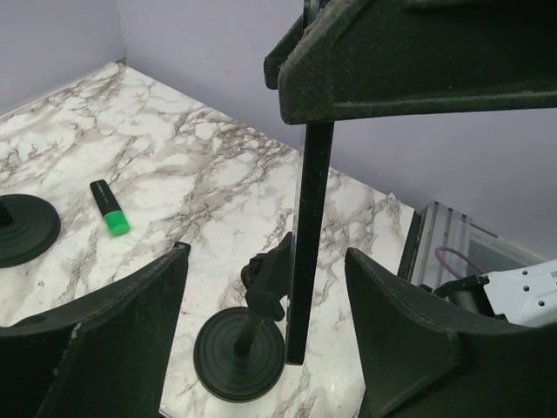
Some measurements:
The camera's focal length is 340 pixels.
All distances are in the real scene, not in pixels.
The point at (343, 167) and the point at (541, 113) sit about 34.1cm from each other.
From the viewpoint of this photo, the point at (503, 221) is 64.9cm away.
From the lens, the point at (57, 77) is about 65.2cm away.
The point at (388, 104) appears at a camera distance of 8.3cm.
